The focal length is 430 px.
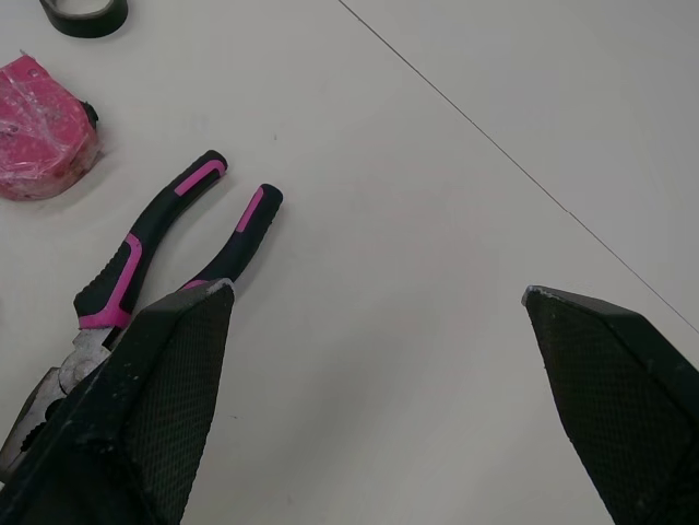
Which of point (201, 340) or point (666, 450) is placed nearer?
point (666, 450)

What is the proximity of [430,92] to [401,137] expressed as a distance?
0.042 meters

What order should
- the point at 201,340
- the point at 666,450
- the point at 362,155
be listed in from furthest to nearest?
the point at 362,155 > the point at 201,340 > the point at 666,450

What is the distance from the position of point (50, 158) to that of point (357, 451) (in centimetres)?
18.8

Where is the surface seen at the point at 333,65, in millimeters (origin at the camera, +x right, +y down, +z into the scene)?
(-10, -120, 256)

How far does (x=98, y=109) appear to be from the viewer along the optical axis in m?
0.216

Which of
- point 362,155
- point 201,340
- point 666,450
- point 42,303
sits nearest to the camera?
point 666,450

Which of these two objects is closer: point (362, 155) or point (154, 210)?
point (154, 210)

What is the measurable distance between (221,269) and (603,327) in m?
0.156

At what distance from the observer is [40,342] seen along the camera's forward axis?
178mm

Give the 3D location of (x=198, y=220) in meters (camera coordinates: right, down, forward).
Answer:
(-0.074, -0.021, 0.207)

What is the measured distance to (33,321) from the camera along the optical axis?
7.11 inches

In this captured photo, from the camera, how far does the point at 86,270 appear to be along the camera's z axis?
0.191 m

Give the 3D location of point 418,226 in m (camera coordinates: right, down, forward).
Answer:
(0.037, -0.020, 0.233)

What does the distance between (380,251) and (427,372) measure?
6.5 cm

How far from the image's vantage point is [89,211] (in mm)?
199

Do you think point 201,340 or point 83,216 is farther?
point 83,216

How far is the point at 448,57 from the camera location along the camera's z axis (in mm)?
278

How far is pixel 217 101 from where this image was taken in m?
0.231

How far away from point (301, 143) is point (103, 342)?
13.7 centimetres

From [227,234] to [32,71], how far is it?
0.384 feet

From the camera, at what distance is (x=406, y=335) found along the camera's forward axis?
0.211 meters

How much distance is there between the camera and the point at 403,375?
0.203 meters
